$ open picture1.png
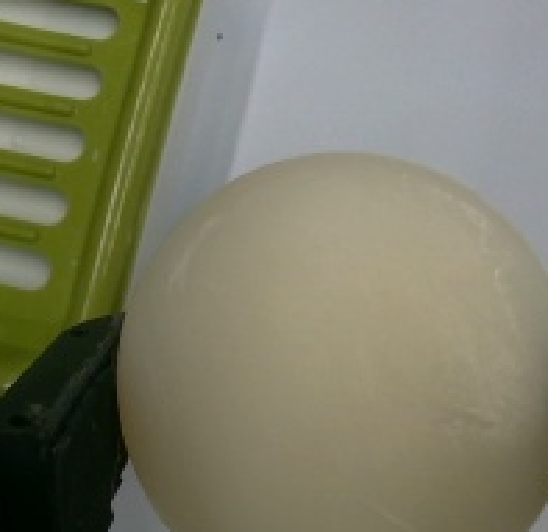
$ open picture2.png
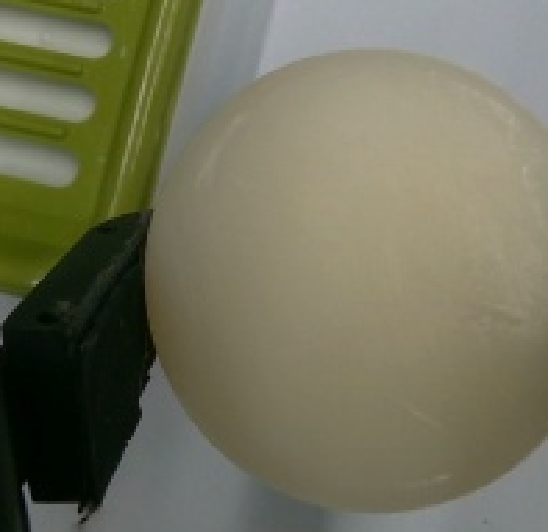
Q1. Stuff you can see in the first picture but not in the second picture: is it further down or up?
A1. up

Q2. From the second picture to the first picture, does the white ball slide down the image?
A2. yes

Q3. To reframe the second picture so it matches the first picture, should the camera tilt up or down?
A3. up

